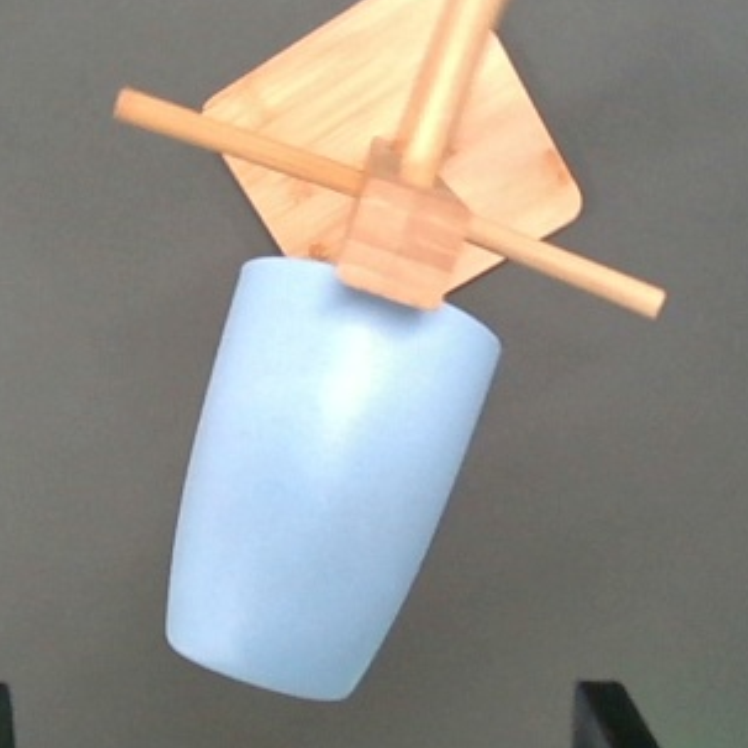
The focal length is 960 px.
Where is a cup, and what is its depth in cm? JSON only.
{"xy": [344, 398], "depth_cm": 23.8}
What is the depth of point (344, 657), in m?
0.25
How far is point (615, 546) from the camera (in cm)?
59.7
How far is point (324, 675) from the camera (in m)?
0.25
